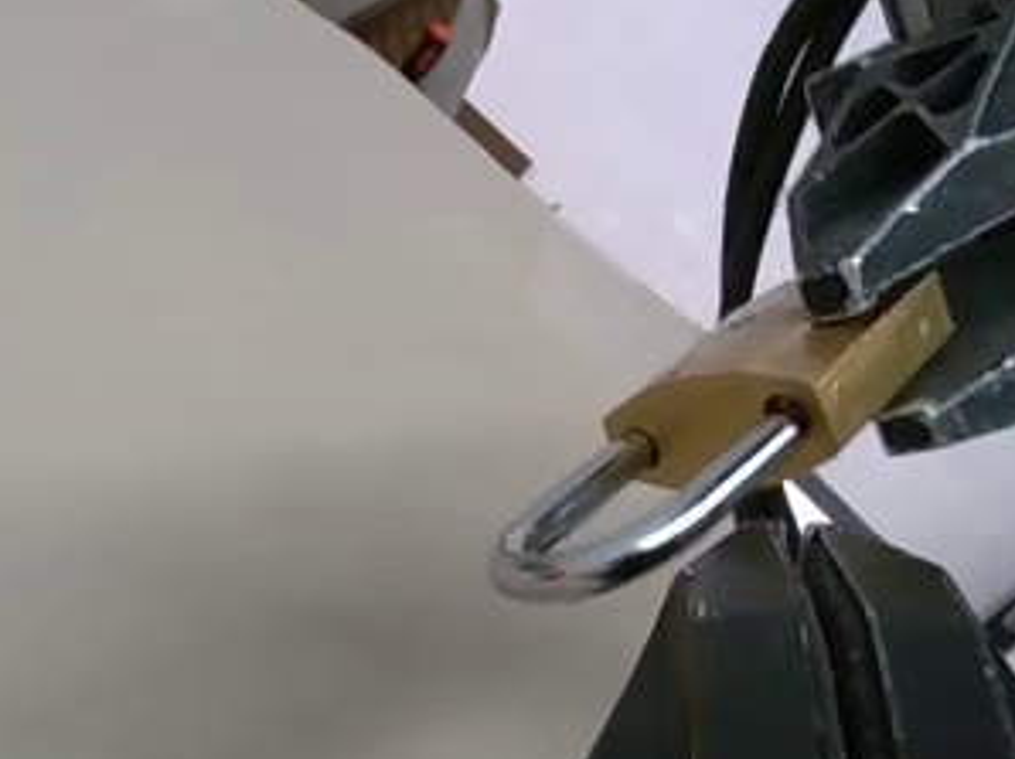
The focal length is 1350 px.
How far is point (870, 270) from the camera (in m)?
0.103
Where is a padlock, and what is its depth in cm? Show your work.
Location: (778, 386)
Opposite edges: (513, 595), (878, 311)
Size in the image = sqrt((878 - 513)^2 + (595 - 311)^2) = 462 px
Real size: about 3.6 cm
Depth = focal length * real size / size in the image = 1350 * 3.6 / 462 = 10.5 cm
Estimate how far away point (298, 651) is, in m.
0.335
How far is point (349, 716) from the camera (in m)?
0.332
